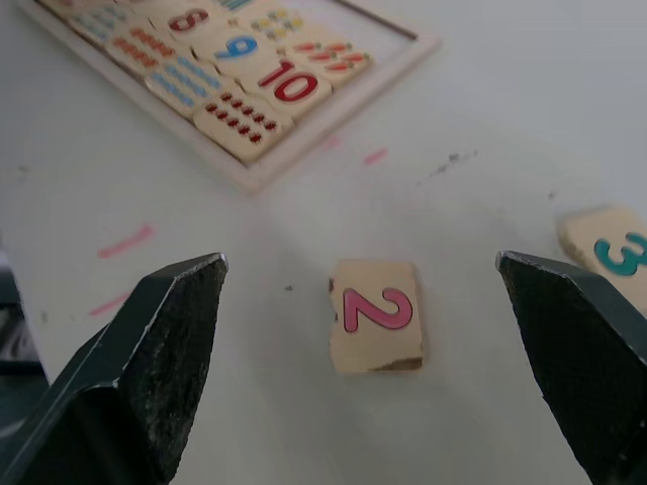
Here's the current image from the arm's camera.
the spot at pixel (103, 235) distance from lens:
6 inches
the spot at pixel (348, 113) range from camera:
7 inches
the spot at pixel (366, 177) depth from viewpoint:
6 inches
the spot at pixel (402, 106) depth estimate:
7 inches
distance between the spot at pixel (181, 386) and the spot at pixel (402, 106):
6 inches
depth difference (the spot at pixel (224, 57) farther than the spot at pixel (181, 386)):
5 inches
